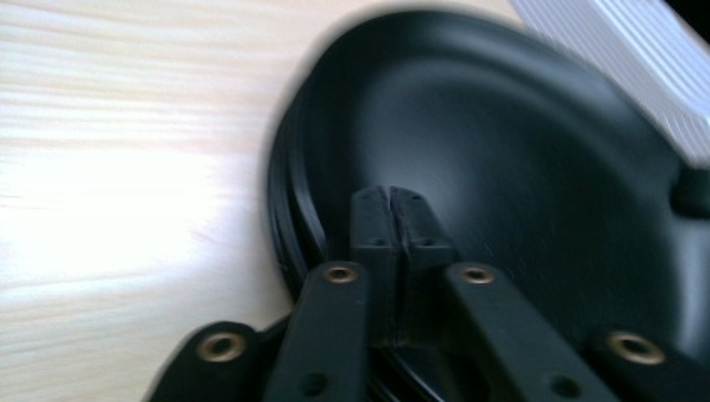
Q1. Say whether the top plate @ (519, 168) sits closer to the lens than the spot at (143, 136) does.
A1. No.

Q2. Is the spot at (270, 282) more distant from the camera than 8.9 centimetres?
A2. Yes.

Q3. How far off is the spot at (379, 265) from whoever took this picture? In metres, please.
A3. 0.080 metres.

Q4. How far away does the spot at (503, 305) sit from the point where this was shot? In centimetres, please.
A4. 6.1 centimetres.

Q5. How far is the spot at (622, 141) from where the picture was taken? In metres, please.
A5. 0.210 metres.

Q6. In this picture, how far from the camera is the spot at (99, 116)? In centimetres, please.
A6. 15.6 centimetres.

